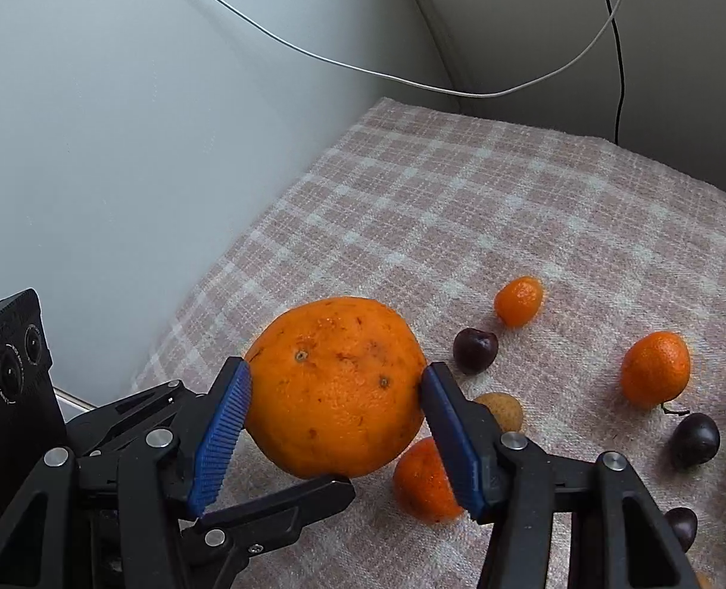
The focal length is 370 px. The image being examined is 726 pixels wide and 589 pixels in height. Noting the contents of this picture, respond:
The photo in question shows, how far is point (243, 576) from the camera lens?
0.165 metres

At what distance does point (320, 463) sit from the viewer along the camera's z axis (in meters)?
0.110

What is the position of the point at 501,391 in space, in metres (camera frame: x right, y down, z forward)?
(0.072, 0.050, 0.176)

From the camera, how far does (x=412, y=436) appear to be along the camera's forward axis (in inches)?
4.83

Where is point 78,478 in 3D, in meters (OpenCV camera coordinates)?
(-0.064, 0.044, 0.058)

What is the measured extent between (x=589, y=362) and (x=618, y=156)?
157 millimetres

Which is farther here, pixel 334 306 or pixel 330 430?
pixel 334 306

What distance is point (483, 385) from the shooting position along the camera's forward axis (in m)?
0.182

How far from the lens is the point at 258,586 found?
15.8cm

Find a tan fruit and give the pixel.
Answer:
(502, 412)

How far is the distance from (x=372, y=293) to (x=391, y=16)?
0.344 m

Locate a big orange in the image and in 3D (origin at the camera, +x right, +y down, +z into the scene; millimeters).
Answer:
[336,388], at (-8, 29, 112)

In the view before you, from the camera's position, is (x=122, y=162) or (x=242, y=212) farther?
(x=242, y=212)

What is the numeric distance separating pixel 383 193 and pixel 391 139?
7.4 cm

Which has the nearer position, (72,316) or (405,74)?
(72,316)

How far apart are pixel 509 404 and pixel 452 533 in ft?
0.224

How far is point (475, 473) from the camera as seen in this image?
0.070m

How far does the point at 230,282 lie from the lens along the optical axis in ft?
1.031

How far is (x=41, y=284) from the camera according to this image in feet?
0.764
